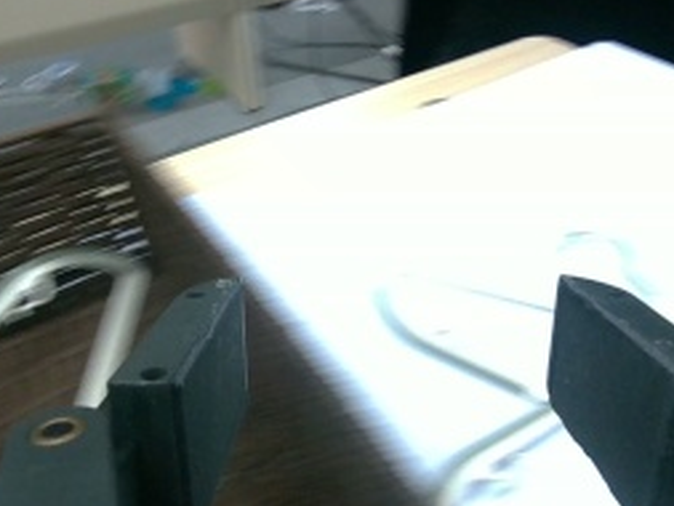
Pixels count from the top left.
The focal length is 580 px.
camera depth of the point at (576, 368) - 9.4 cm.
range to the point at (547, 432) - 31.4 cm.
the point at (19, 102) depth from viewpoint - 203.1 cm.
